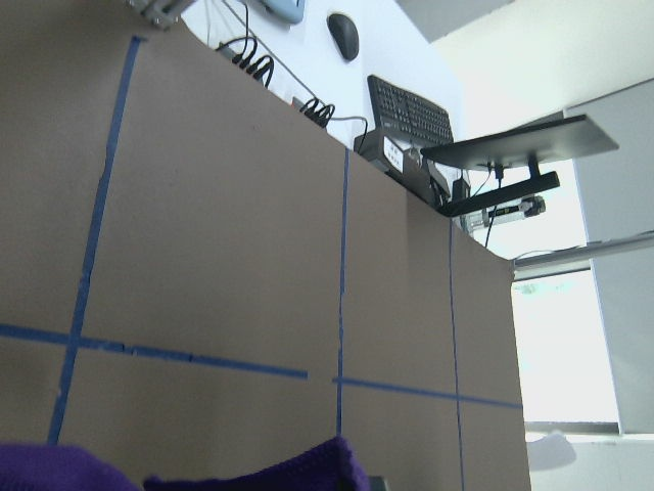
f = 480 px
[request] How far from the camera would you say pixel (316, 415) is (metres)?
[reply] 0.671 m from the camera.
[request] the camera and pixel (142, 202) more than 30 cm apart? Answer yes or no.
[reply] yes
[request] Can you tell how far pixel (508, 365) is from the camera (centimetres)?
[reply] I'd say 131.0 cm.
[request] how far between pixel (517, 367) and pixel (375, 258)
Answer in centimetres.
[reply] 74.2 cm or so.
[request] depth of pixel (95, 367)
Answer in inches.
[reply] Pixel (95, 367) sits about 17.7 in away.
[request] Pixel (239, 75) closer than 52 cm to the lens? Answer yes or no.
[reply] no
